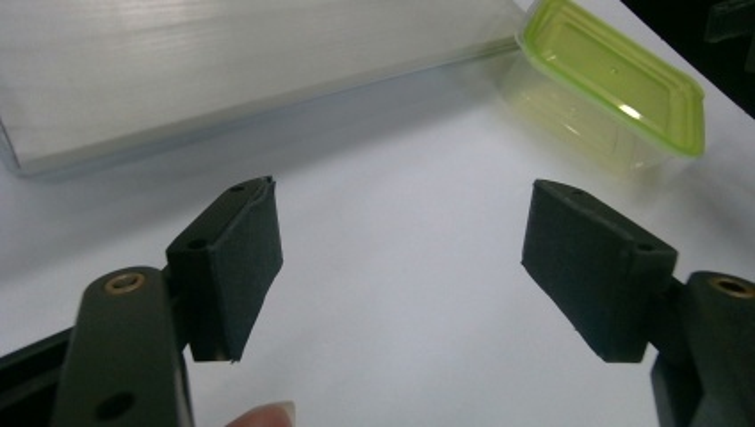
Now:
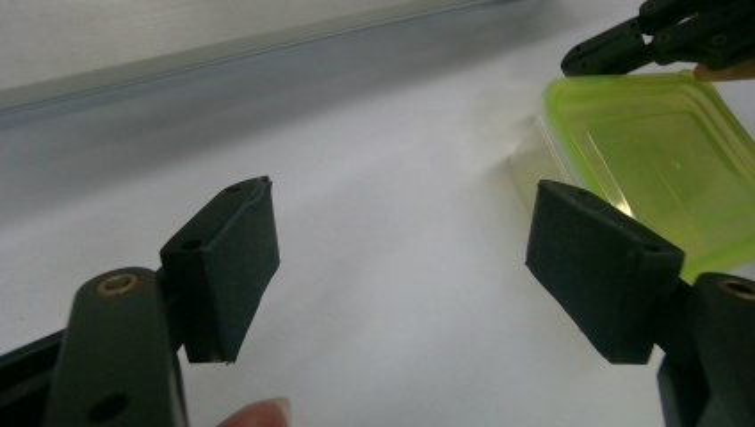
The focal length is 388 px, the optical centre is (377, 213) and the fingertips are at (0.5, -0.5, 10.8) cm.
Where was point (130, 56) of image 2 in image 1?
[162, 119]
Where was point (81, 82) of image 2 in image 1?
[121, 142]
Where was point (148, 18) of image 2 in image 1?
[178, 86]
